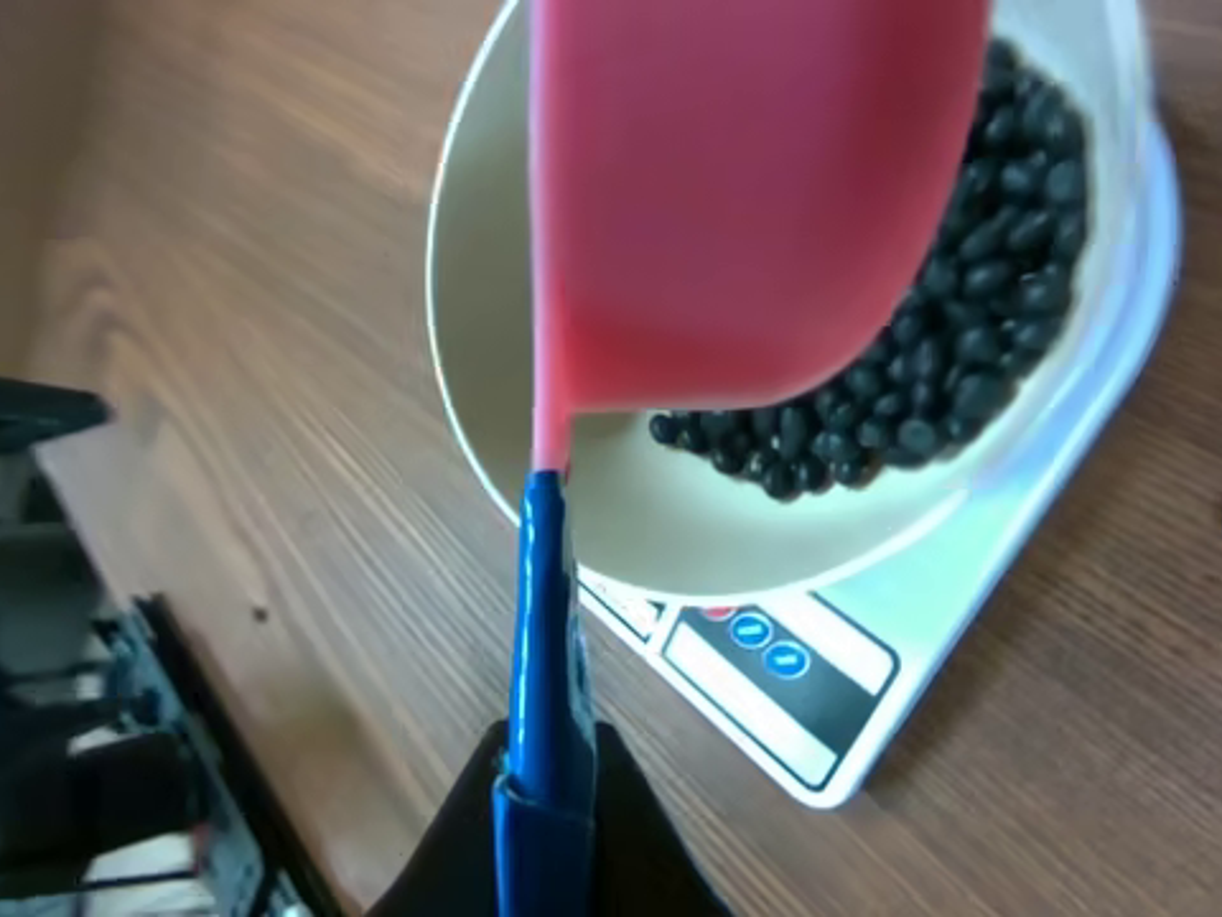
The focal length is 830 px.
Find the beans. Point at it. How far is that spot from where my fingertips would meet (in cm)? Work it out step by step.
Where the fingertips would meet: at (555, 760), depth: about 9.5 cm
Beans: at (948, 304), depth: about 18.5 cm
Forward = object depth - fingertip depth = 18.5 - 9.5 = 9.0 cm
Right of the fingertips: about 8.8 cm
Down from the fingertips: about -6.9 cm
Distance = sqrt(forward^2 + right^2 + down^2) = sqrt(9.0^2 + 8.8^2 + (-6.9)^2) = 14.4 cm
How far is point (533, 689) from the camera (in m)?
0.07
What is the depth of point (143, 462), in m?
0.63
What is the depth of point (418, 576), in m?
0.40
